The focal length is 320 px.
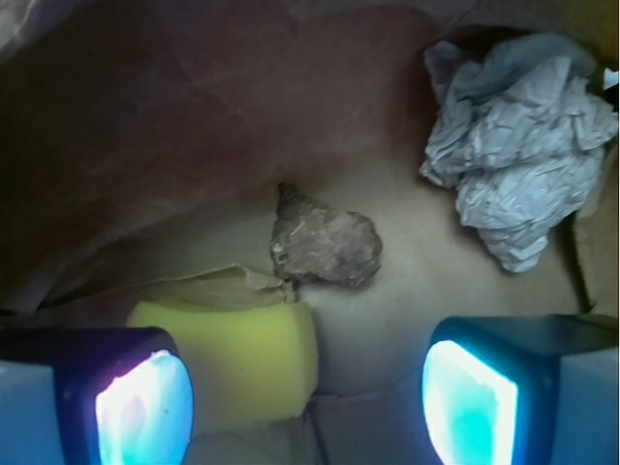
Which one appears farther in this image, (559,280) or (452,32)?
(559,280)

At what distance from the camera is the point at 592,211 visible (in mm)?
95

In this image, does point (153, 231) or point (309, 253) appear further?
point (153, 231)

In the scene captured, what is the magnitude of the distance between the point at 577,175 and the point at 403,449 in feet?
0.324

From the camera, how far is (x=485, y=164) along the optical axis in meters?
0.087

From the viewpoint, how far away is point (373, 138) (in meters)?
0.115

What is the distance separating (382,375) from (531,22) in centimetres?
10.9

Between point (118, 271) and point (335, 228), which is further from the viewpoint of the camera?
point (118, 271)

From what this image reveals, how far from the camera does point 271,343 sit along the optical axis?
0.264ft

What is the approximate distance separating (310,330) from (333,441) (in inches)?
1.73

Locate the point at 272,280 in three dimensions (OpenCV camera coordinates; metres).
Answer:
(-0.007, 0.014, 0.105)

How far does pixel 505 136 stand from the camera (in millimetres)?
80

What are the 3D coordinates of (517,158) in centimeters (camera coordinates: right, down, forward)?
(6.0, -2.1, 8.2)

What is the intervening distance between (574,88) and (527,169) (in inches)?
0.90

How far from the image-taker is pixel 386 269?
0.368 feet

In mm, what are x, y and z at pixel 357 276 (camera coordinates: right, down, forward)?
(18, 11, 92)

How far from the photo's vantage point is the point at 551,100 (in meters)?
0.071

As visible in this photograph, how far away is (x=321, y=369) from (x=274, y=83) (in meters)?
0.092

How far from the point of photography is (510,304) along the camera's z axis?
107 mm

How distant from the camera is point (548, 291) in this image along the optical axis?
106 mm
